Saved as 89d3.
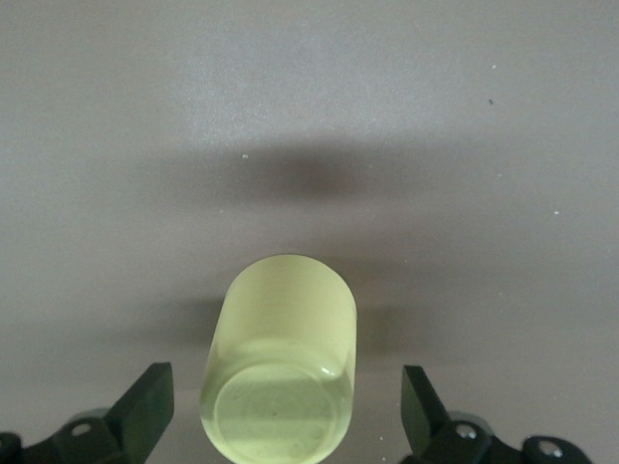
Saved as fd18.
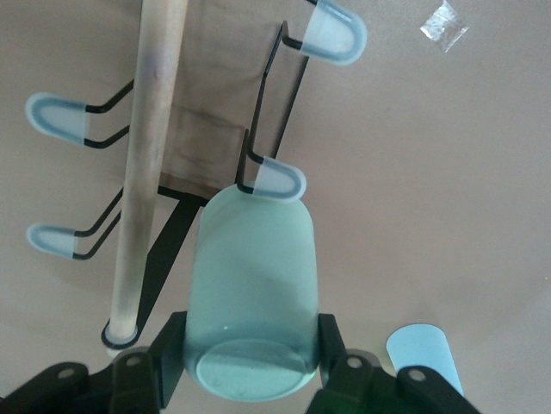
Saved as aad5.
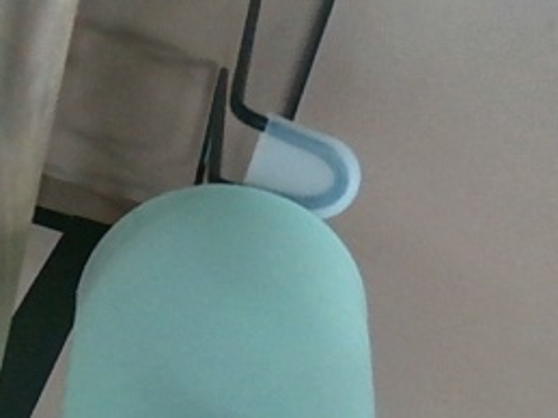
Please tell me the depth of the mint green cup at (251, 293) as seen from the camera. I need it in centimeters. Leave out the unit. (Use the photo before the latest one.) 12.9
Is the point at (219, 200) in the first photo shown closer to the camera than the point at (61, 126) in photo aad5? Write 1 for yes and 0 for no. 1
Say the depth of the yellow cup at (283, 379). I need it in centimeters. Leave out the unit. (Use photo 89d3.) 13.4
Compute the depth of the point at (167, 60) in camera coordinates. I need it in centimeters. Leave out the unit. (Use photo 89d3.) 19.3
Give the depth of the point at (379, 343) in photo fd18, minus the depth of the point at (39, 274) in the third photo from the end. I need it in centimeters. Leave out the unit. 21.8
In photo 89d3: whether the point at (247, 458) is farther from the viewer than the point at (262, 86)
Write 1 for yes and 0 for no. 0
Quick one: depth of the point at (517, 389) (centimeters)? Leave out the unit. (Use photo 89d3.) 22.6
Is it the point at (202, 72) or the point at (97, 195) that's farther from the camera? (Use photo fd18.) point at (97, 195)
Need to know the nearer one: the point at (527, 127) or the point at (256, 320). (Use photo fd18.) point at (256, 320)
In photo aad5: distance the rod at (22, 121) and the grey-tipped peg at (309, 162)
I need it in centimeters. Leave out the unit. 6.0
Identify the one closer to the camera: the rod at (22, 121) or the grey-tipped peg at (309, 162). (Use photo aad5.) rod
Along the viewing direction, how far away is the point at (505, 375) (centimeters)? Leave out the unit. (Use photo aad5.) 38.2
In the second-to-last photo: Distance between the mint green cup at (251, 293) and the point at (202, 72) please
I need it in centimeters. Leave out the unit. 21.3
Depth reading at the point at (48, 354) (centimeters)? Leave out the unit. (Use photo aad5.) 26.4
